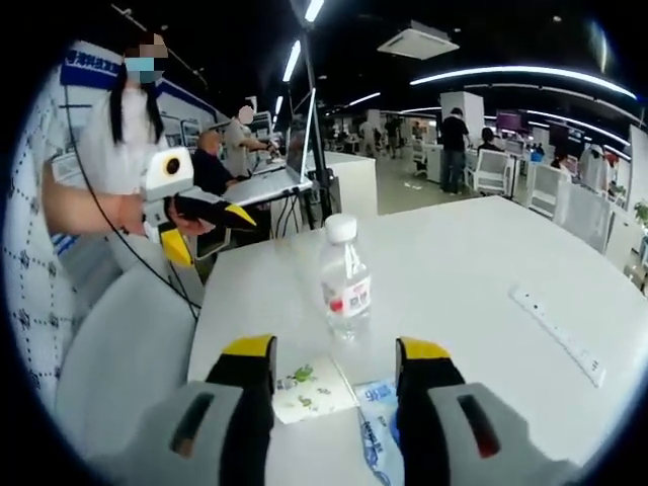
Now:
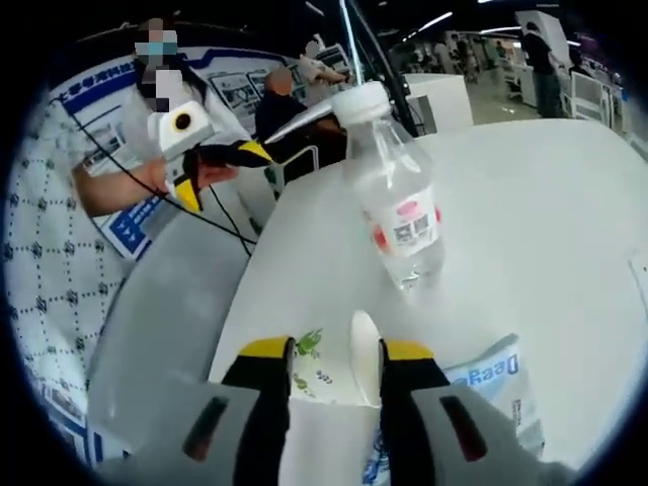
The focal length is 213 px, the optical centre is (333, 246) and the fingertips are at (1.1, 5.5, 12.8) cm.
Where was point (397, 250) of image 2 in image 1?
[348, 311]
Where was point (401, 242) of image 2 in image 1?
[352, 307]
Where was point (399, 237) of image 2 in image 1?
[351, 304]
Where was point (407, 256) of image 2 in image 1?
[351, 315]
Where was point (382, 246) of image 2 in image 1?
[337, 309]
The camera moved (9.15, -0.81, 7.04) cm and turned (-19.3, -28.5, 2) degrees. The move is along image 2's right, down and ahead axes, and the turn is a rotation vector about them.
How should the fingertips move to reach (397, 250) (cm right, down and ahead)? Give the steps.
Same point in image 1: (348, 311)
Lens distortion: small
Corrected for the turn = (348, 311) rotated by (19.3, 28.5, -2) degrees = (467, 238)
Parallax in x = 467 − 397 = 70 px
Pixels from centre = 467 − 333 = 134 px
Depth = (focal length × move right − pixels from centre × move ahead) ÷ parallax = (213 × 9.15 − 134 × 7.04) ÷ 70 = (1948.95 − 943.36) ÷ 70 = 1005.59 ÷ 70 = 14.4 cm
Right of the camera ≈ 4.5 cm
Down from the camera ≈ 0.3 cm
Offset = (right, down, depth) − fingertips = (4.5, 0.3, 14.4) − (1.1, 5.5, 12.8) = (3.4, -5.2, 1.6) cm
Between the fingers? no
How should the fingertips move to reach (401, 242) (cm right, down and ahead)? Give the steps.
Same point in image 1: (352, 307)
Lens distortion: small
Corrected for the turn = (352, 307) rotated by (19.3, 28.5, -2) degrees = (473, 234)
Parallax in x = 473 − 401 = 72 px
Pixels from centre = 473 − 333 = 140 px
Depth = (focal length × move right − pixels from centre × move ahead) ÷ parallax = (213 × 9.15 − 140 × 7.04) ÷ 72 = (1948.95 − 985.6) ÷ 72 = 963.35 ÷ 72 = 13.4 cm
Right of the camera = (x − centre x) × depth ÷ focal length = (401 − 333) × 13.4 ÷ 213 = 4.3 cm
Down from the camera = (y − centre y) × depth ÷ focal length = (242 − 246) × 13.4 ÷ 213 = -0.3 cm
Offset = (right, down, depth) − fingertips = (4.3, -0.3, 13.4) − (1.1, 5.5, 12.8) = (3.2, -5.8, 0.6) cm
Between the fingers? no
